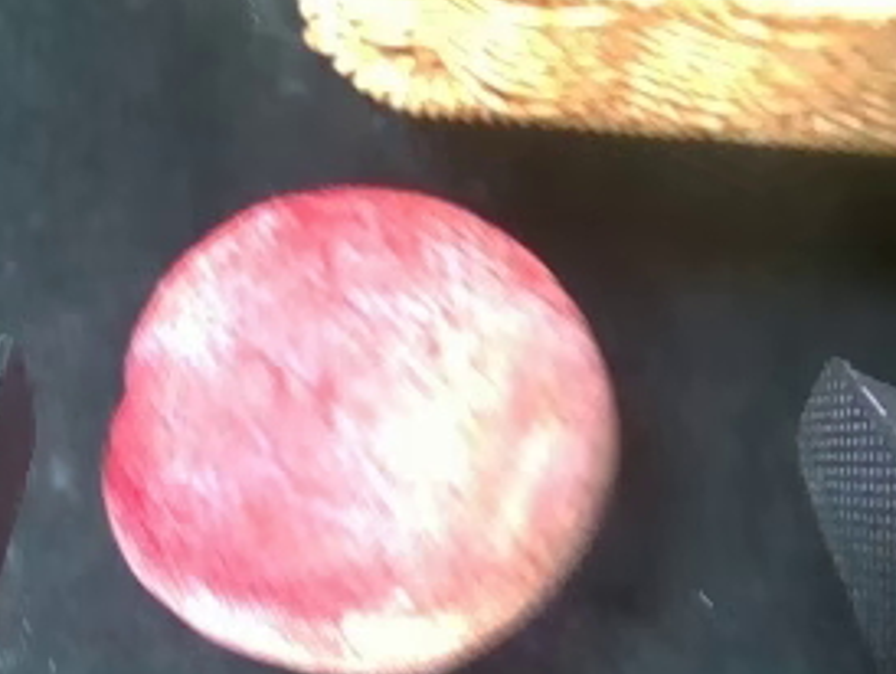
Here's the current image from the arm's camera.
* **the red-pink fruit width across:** 6.1 cm
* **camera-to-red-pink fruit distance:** 11.8 cm
